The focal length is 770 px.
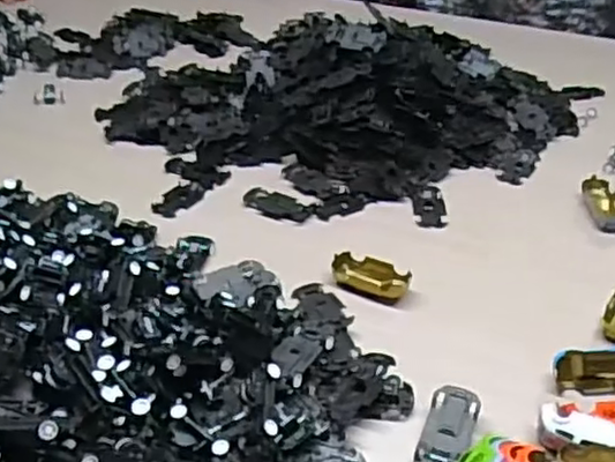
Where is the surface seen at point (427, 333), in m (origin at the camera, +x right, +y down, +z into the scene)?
(0.089, 0.075, 0.565)

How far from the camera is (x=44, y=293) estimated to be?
521 mm

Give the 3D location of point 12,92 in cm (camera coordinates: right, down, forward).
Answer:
(-33.5, -15.7, 89.1)

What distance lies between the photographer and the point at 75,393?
42.2 centimetres

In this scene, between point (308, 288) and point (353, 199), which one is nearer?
point (308, 288)

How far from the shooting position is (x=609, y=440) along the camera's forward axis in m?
0.46

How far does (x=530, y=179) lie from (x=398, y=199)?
13.9 cm

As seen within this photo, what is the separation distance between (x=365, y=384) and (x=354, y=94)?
13.67 inches

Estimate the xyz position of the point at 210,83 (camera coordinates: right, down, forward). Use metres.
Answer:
(-0.107, -0.163, 0.858)

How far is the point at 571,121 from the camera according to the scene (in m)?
0.83

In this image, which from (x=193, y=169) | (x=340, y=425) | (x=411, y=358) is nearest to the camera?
(x=340, y=425)

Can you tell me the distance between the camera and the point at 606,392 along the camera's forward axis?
52.3 centimetres

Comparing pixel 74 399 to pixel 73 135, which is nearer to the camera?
pixel 74 399

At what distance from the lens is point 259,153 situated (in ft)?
2.54

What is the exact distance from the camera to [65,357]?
0.43m

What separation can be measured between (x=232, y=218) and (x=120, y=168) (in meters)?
0.14

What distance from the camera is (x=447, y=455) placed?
1.550 ft

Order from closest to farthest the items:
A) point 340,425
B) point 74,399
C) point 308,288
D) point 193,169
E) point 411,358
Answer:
point 74,399 < point 340,425 < point 411,358 < point 308,288 < point 193,169

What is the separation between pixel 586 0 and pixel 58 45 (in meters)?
1.61

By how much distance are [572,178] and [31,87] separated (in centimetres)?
60.7

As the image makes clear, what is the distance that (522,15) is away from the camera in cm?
214.7

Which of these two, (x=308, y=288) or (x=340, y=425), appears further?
(x=308, y=288)

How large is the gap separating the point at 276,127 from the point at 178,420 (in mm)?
380
